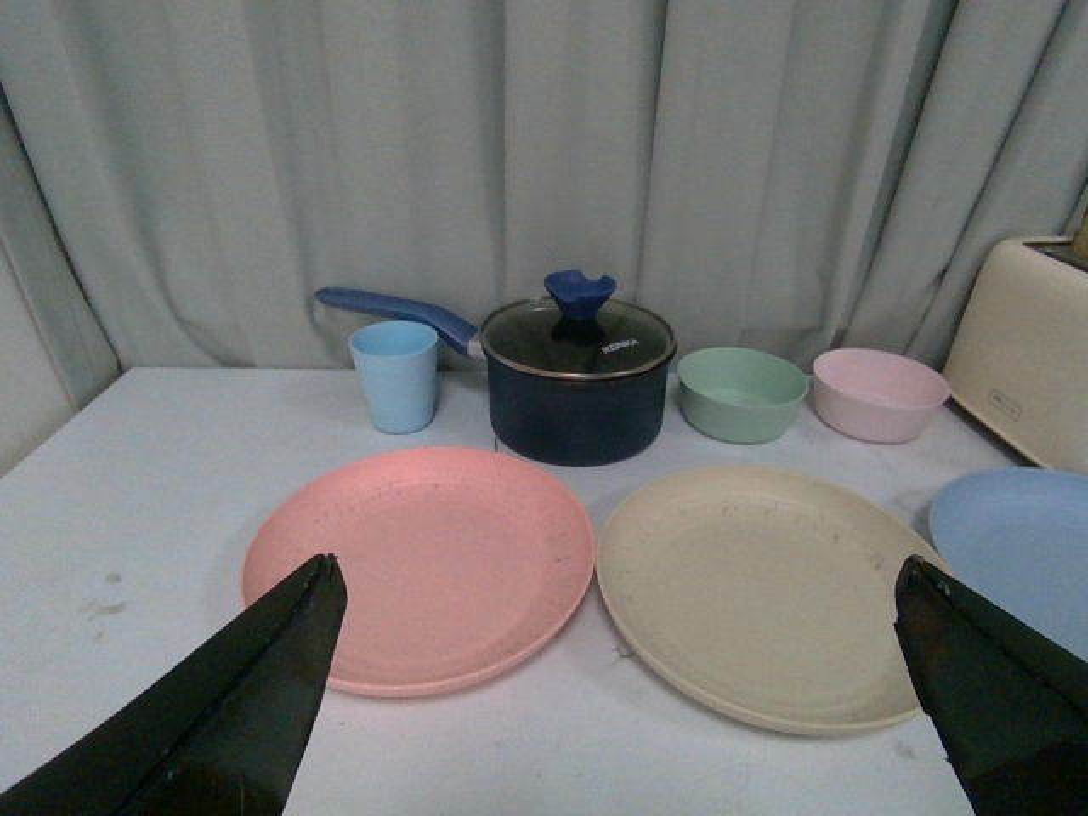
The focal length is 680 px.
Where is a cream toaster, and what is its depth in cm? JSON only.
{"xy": [1017, 357], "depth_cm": 59.0}
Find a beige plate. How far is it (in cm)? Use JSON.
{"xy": [745, 577], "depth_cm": 45.1}
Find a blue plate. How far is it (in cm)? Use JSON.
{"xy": [1007, 526], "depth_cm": 51.1}
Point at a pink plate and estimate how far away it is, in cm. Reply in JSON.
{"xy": [466, 548], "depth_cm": 47.9}
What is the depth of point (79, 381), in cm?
64.1
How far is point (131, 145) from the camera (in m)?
0.571
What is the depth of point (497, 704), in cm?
37.3
